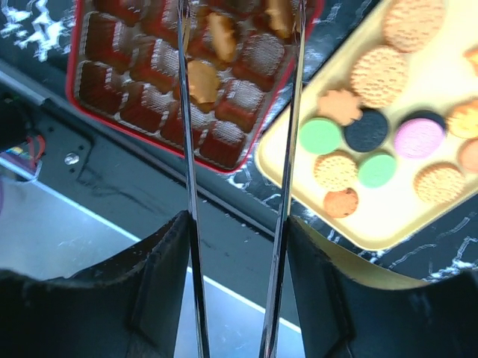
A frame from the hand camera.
> If this photo were mirrored left-to-right, would the round green cookie at [321, 134] then appear to the right of the pink cookie at [419, 137]?
Yes
> Compared with the pink cookie at [419, 137], which side edge of the frame is the round green cookie at [321, 134] closer to, left or right?
Left
